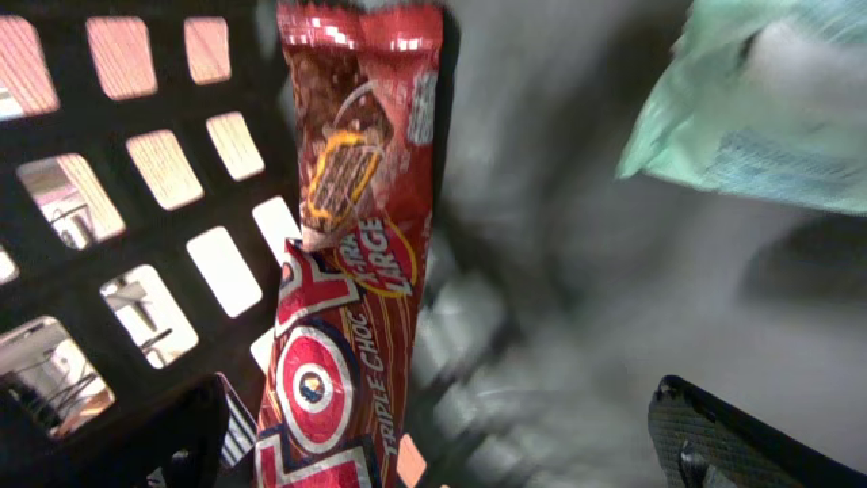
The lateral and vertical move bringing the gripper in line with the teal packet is 2.2 in to the right and 2.2 in up.
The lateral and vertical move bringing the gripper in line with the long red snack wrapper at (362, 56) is 0.8 in to the left and 2.6 in up.
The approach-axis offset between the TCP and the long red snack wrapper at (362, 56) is 2.4 in.
